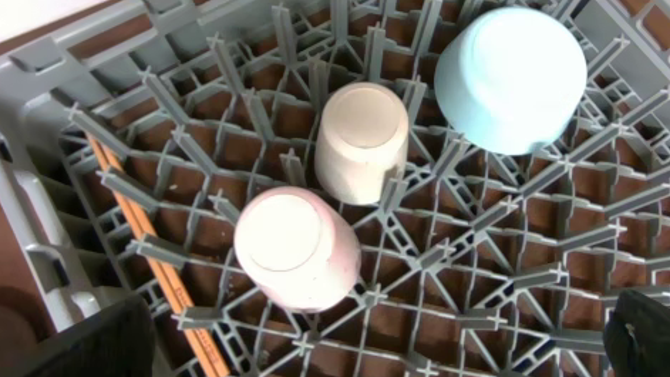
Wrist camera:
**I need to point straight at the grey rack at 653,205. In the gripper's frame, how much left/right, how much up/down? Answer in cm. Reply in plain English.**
To line the gripper up with the grey rack at 653,205 in its own frame, it should move 23.8 centimetres right and 12.2 centimetres down.

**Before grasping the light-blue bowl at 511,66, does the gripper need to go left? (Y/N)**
N.

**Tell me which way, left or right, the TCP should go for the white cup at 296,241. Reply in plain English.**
To bring the tool in line with the white cup at 296,241, nudge it left.

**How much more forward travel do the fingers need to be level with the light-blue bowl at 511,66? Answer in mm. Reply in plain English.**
In the gripper's forward direction, the gap from the tips to the light-blue bowl at 511,66 measures 265 millimetres.

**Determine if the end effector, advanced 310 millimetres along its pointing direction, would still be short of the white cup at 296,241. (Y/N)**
N.

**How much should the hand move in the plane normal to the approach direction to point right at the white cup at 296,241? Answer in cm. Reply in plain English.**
To center the white cup at 296,241 on the tool axis, the gripper moves 4.3 centimetres left and 7.1 centimetres down.

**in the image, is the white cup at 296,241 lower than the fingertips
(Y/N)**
N.

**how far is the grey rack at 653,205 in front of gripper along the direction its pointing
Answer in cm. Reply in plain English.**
Depth-wise, along the approach, the grey rack at 653,205 lies in front of the fingers by 27.2 centimetres.

